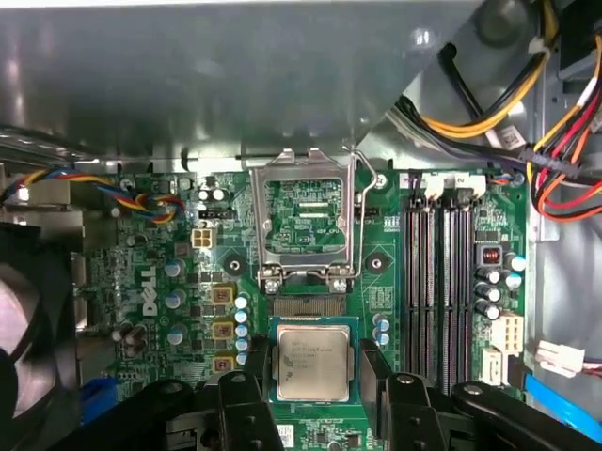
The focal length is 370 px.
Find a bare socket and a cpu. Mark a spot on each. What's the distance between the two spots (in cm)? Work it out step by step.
Bare socket: at (303, 304), depth ≈ 19.7 cm
Cpu: at (312, 359), depth ≈ 15.5 cm
Gap across the image ≈ 1.5 cm
Depth gap = 19.7 - 15.5 = 4.2 cm
Straight-line distance = sqrt(gap across the image^2 + depth gap^2) = sqrt(1.5^2 + 4.2^2) = 4.5 cm
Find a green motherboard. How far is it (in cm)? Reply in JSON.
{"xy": [169, 283], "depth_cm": 20.0}
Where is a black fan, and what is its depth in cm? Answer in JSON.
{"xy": [29, 318], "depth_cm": 13.5}
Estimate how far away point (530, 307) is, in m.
0.21
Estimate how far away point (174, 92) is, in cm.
9.4
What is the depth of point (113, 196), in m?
0.19
